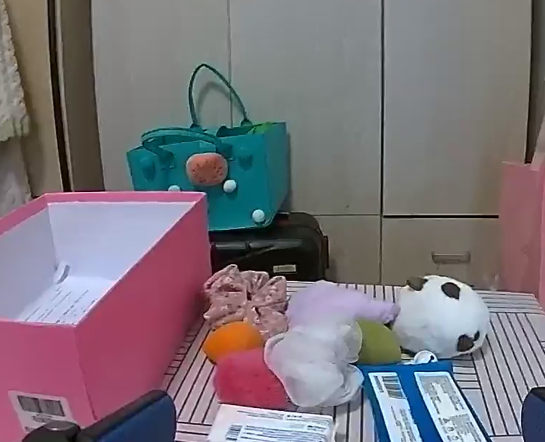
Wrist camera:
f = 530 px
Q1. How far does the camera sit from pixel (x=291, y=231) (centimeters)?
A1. I'd say 113.9 centimeters.

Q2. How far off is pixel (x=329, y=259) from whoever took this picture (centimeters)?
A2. 132.4 centimeters.

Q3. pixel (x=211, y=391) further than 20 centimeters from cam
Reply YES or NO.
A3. YES

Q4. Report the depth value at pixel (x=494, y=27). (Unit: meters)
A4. Roughly 1.100 meters from the viewpoint.

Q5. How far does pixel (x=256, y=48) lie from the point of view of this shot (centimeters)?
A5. 119.2 centimeters or so.

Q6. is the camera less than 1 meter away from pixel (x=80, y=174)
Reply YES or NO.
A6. NO

